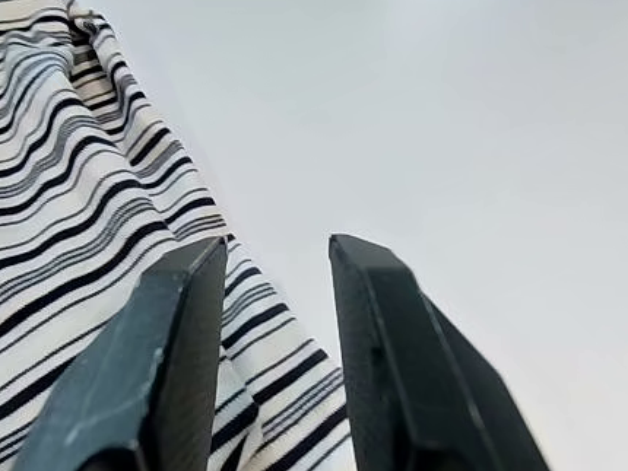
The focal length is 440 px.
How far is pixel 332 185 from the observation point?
7.42 inches

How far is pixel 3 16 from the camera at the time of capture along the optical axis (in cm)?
20.3

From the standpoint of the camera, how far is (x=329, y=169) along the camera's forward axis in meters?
0.193

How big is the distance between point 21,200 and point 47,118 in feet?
0.133

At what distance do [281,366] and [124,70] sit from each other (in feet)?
0.518

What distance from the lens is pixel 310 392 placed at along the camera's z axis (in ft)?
0.436

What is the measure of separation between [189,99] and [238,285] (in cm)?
10.3

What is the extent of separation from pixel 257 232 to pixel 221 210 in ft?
0.055

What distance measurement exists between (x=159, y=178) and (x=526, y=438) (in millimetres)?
152

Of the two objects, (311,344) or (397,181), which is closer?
(311,344)

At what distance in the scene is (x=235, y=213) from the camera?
16.9 cm

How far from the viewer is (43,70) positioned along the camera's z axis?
19.0 centimetres

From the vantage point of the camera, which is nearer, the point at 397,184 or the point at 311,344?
the point at 311,344

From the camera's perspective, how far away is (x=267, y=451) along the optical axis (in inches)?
4.82

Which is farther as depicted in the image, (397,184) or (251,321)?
(397,184)

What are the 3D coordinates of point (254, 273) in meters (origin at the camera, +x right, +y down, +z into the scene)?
(-0.021, 0.013, 0.153)

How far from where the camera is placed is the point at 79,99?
0.184 metres

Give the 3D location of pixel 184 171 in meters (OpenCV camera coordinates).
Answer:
(-0.052, -0.026, 0.175)

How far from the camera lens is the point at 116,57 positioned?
0.206 metres

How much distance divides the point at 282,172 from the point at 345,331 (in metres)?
0.109

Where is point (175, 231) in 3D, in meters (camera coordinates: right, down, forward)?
(-0.050, -0.002, 0.159)
